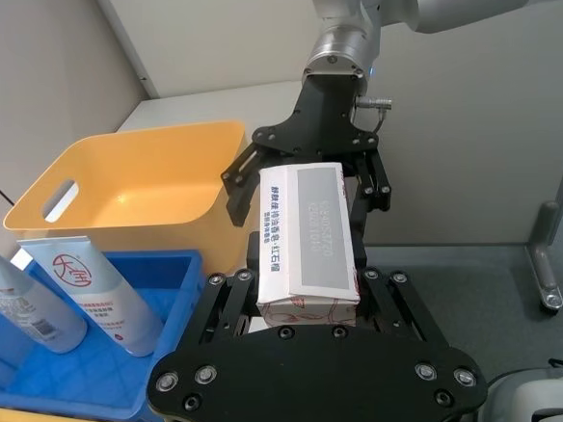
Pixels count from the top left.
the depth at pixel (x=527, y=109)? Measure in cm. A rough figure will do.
84 cm
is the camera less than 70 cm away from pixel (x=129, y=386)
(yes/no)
Yes
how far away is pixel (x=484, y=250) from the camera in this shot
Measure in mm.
1286 mm
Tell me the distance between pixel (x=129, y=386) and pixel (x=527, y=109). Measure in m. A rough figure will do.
0.94 m
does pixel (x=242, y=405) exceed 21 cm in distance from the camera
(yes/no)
No
